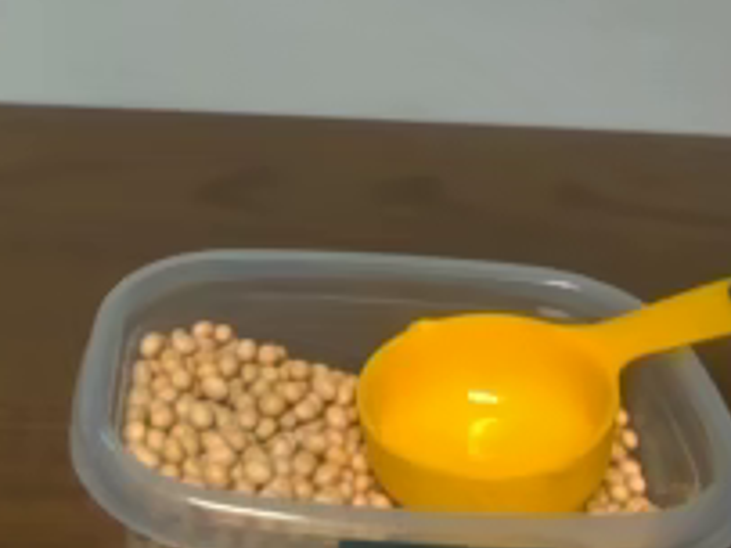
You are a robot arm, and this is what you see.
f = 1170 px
The camera's distance to the point at (617, 484) comes out to 31 cm.
The distance separating the point at (545, 448) and the point at (707, 268) is roughly 26 cm.
Going straight from the point at (617, 484) to the point at (631, 272) covers 22 cm.
The estimated depth of the point at (545, 448) from the camera is 29 cm.
Looking at the point at (354, 16) and the point at (91, 239), the camera sits closer to the point at (91, 239).
Given the point at (707, 268) and the point at (559, 394), the farther one from the lens is the point at (707, 268).
The picture puts the point at (631, 272) at a depth of 52 cm.
In the real scene, the point at (91, 239) and the point at (354, 16) are separated by 20 cm, point to point.
